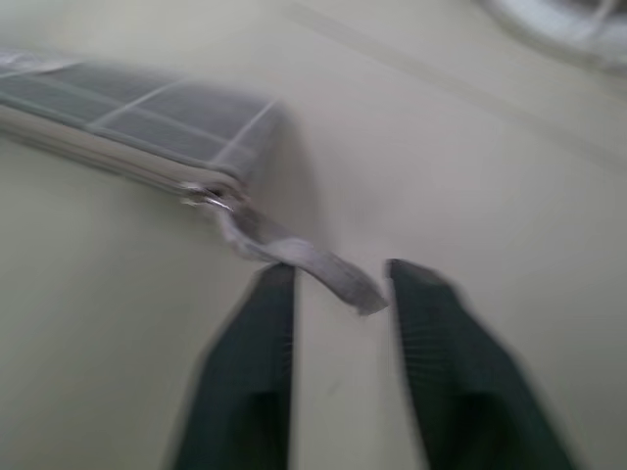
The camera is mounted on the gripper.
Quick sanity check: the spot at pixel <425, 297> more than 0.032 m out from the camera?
yes
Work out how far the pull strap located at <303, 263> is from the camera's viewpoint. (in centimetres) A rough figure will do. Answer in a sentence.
From the viewpoint of this photo, the pull strap located at <303, 263> is 9 cm away.
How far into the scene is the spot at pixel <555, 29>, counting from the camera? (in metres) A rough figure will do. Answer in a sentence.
The spot at pixel <555, 29> sits 0.27 m from the camera.
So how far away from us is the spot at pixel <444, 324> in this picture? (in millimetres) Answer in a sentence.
Relative to the camera, the spot at pixel <444, 324> sits at a depth of 70 mm.
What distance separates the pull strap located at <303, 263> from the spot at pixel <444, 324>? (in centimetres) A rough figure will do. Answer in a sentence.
The distance of the pull strap located at <303, 263> from the spot at pixel <444, 324> is about 3 cm.
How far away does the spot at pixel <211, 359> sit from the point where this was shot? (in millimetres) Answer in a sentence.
The z-distance from the camera to the spot at pixel <211, 359> is 65 mm.
